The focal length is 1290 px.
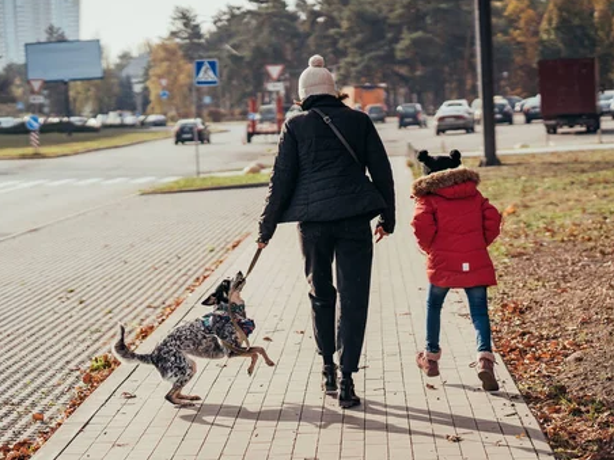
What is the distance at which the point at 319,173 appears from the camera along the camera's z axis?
270 inches

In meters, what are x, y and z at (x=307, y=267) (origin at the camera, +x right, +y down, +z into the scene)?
(0.00, 0.21, 7.07)

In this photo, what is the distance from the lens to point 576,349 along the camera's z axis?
822 centimetres

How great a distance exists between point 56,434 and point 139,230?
526 inches

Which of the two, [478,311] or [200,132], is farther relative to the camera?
[200,132]

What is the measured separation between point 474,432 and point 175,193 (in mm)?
22393

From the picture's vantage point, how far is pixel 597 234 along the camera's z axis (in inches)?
573

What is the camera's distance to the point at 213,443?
20.5ft

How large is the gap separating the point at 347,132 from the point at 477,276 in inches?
43.3

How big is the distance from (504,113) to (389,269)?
52.9 meters

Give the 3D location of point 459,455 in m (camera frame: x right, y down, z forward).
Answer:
(0.69, 1.02, 5.84)

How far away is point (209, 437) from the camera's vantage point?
637 centimetres

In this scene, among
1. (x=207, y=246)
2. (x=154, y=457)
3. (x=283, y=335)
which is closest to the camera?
(x=154, y=457)

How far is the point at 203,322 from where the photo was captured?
7.16 meters

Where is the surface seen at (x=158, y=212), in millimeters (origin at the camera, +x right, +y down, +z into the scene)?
(-2692, -320, 23228)

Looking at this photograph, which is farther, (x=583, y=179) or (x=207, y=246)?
(x=583, y=179)

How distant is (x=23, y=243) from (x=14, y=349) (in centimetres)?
902

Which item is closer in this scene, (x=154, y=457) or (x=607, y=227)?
(x=154, y=457)

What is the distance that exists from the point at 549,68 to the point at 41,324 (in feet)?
131

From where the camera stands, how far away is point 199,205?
24397 mm

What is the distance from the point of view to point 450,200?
7138mm

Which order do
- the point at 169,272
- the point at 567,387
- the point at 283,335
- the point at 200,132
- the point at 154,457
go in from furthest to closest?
the point at 200,132 → the point at 169,272 → the point at 283,335 → the point at 567,387 → the point at 154,457

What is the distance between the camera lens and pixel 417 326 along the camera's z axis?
947 centimetres
